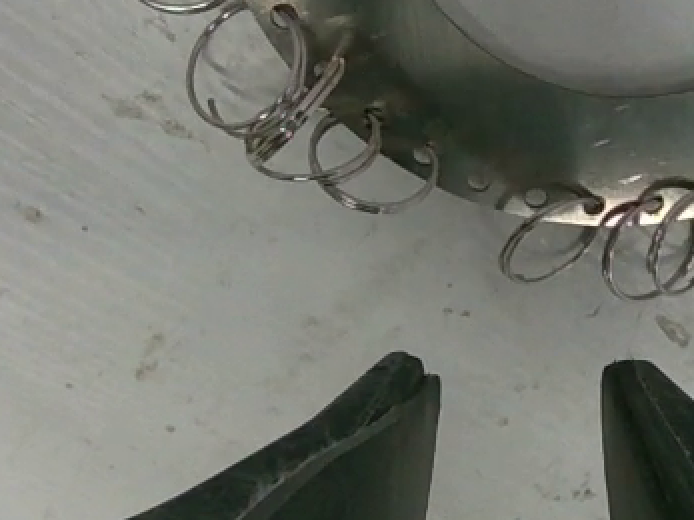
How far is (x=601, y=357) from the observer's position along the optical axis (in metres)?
0.189

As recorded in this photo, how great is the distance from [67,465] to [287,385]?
59mm

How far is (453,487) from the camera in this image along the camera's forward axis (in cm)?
21.6

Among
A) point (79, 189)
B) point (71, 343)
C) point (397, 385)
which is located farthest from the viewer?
point (71, 343)

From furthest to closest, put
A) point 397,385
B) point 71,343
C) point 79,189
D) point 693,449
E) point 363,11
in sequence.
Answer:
point 71,343 > point 79,189 > point 363,11 > point 397,385 > point 693,449

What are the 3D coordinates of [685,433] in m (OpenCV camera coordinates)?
(0.039, 0.020, 0.094)

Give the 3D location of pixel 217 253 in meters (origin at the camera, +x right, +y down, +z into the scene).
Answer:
(-0.025, -0.001, 0.183)

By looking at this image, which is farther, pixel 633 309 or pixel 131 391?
pixel 131 391

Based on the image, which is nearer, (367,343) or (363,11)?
(363,11)

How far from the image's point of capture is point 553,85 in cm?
15.3

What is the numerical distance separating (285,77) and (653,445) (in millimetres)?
97

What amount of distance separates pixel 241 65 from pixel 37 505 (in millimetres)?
129

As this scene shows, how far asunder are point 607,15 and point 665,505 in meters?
0.097

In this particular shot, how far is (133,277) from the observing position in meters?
0.188

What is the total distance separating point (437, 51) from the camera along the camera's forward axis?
152 mm

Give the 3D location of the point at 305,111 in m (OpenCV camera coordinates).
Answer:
(-0.007, -0.026, 0.159)

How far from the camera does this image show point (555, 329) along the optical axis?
186 mm

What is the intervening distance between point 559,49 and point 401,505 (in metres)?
0.084

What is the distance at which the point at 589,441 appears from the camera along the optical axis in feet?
0.668

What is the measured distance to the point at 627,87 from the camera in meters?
0.154

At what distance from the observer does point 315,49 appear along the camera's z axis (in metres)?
0.154

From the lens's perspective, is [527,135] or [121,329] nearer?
[527,135]

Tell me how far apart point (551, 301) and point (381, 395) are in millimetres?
76
